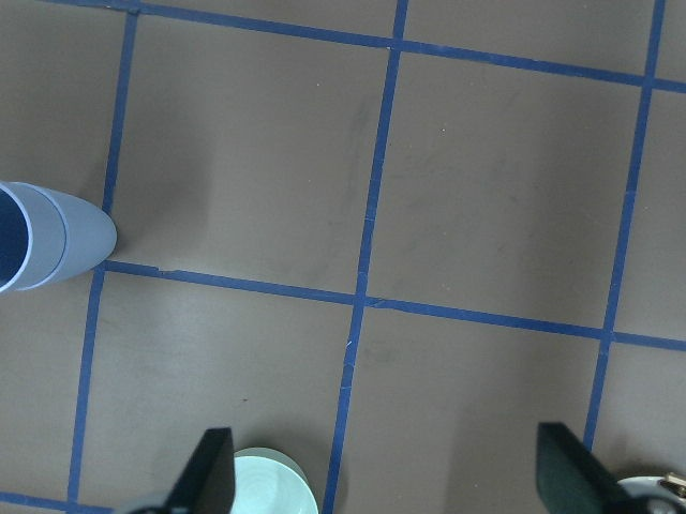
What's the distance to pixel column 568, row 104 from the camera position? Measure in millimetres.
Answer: 458 millimeters
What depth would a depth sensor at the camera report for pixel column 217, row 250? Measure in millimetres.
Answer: 464 millimeters
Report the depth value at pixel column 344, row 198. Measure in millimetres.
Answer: 462 millimeters
